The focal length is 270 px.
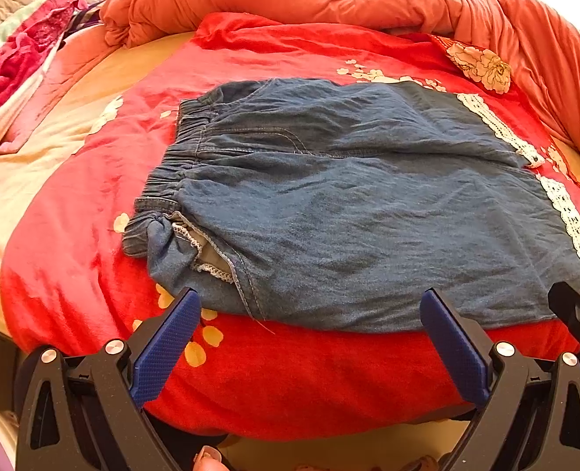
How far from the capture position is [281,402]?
14.5 centimetres

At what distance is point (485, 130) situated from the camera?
0.32 metres

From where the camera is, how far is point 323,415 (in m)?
0.15

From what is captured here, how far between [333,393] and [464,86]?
0.59m

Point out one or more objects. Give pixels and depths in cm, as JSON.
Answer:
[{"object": "red blanket", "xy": [309, 376], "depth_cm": 14.8}]

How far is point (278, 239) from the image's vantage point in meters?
0.16

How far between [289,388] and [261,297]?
0.203ft

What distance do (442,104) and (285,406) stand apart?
17.70 inches

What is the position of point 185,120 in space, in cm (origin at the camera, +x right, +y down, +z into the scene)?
(-11.5, -12.2, 25.9)

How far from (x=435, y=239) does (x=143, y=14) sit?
0.83 m

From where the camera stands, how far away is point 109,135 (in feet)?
0.88

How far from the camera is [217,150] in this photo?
222 millimetres

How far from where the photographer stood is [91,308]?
0.15m

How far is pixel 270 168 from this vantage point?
0.739ft

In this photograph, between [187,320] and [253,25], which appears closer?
[187,320]

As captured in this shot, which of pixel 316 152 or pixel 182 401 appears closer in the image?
pixel 182 401

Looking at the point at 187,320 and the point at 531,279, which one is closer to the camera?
the point at 187,320

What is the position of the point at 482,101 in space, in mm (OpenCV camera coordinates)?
(367, -253, 373)
